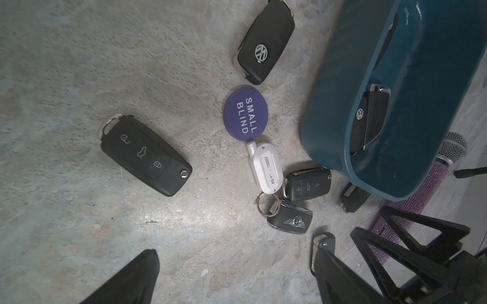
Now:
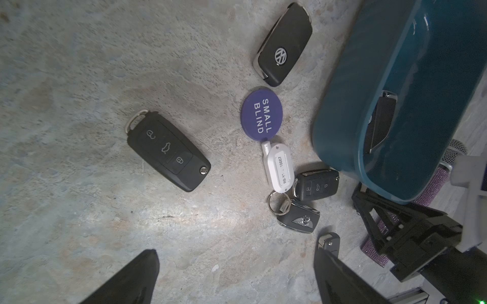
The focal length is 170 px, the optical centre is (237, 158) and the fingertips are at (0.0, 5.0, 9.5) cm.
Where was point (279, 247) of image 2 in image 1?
[272, 249]
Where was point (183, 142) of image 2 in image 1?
[161, 146]
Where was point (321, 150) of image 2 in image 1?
[310, 148]
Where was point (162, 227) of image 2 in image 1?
[145, 232]
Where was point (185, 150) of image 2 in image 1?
[162, 154]
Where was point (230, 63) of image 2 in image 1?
[209, 62]
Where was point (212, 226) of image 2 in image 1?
[199, 230]
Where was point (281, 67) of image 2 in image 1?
[262, 64]
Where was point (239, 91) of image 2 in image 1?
[221, 90]
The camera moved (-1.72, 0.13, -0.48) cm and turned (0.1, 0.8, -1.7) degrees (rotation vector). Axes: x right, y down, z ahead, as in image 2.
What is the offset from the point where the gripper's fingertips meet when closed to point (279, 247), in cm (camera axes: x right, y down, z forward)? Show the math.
Same point in image 1: (272, 249)
Lens distortion: small
Corrected for the turn = (272, 249) rotated by (-0.1, -0.8, 1.7) degrees = (267, 250)
Parallax in x = 267 - 279 = -12 px
Pixels from centre = 267 - 237 = 30 px
Depth = (focal length * move right - pixels from centre * move ahead) / parallax = (170 * (-1.72) - 30 * (-0.48)) / (-12) = (-292.4 - (-14.4)) / (-12) = -278 / (-12) = 23.2 cm
Right of the camera ≈ 5.8 cm
Down from the camera ≈ 11.4 cm
From the fingertips = (right, down, depth) - fingertips = (5.8, 11.4, 23.2) - (0.0, 5.0, 9.5) = (5.8, 6.4, 13.7) cm
Is that point where the fingertips would close? no
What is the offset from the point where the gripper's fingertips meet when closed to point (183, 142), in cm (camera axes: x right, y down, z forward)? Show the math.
Same point in image 1: (161, 146)
Lens distortion: small
Corrected for the turn = (161, 146) rotated by (-0.1, -0.8, 1.7) degrees = (159, 144)
Parallax in x = 159 - 183 = -24 px
Pixels from centre = 159 - 237 = -78 px
Depth = (focal length * move right - pixels from centre * move ahead) / parallax = (170 * (-1.72) - (-78) * (-0.48)) / (-24) = (-292.4 - 37.44) / (-24) = -329.84 / (-24) = 13.7 cm
Right of the camera = (x - centre x) * depth / focal length = (183 - 237) * 13.7 / 170 = -4.4 cm
Down from the camera = (y - centre y) * depth / focal length = (142 - 158) * 13.7 / 170 = -1.3 cm
From the fingertips = (right, down, depth) - fingertips = (-4.4, -1.3, 13.7) - (0.0, 5.0, 9.5) = (-4.4, -6.3, 4.2) cm
Is that point where the fingertips would close? no
